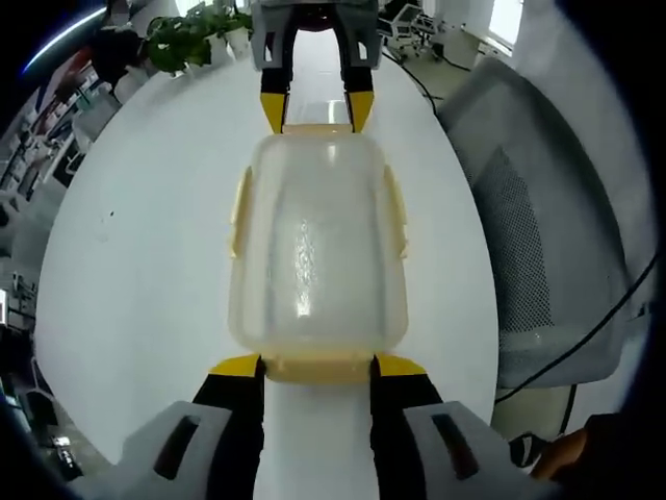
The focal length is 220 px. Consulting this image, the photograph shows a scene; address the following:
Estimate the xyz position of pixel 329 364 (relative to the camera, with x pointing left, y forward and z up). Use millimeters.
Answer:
(-1, 110, -61)

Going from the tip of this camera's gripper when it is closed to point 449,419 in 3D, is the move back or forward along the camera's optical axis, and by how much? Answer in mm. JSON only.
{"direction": "back", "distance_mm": 76}

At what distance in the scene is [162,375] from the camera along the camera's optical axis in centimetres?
17.6

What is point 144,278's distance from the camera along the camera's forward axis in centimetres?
21.9

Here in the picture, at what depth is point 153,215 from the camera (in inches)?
9.94

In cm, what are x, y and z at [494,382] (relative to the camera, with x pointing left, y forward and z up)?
(-18.3, 15.7, -14.3)

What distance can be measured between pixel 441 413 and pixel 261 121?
0.39 metres

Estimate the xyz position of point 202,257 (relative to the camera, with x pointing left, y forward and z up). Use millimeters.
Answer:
(144, 223, -6)

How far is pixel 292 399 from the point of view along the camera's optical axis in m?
0.17

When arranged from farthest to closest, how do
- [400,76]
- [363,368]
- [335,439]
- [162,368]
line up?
[400,76] → [162,368] → [335,439] → [363,368]

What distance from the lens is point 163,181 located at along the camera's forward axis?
0.28 m

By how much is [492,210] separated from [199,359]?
0.41m

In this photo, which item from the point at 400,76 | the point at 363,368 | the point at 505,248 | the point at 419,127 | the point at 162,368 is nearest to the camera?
the point at 363,368

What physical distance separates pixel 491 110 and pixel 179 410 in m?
0.44

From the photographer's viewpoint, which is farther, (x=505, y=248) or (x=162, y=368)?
(x=505, y=248)

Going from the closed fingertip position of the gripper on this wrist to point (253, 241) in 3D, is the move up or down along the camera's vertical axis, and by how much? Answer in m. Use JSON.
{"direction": "up", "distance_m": 0.058}

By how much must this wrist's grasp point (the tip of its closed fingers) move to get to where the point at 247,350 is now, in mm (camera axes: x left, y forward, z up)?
(75, 63, -43)

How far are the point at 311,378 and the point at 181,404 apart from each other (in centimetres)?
7.4

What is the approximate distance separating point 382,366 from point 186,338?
0.21 meters

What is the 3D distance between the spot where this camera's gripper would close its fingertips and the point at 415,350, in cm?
11.0

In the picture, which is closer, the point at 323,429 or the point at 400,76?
the point at 323,429

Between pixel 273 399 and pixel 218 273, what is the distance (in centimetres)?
14.1

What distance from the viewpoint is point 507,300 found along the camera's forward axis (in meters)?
0.19

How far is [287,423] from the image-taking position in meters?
0.16

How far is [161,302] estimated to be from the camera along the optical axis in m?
0.21

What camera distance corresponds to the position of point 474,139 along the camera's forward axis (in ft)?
0.87

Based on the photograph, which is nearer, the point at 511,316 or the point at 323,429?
the point at 323,429
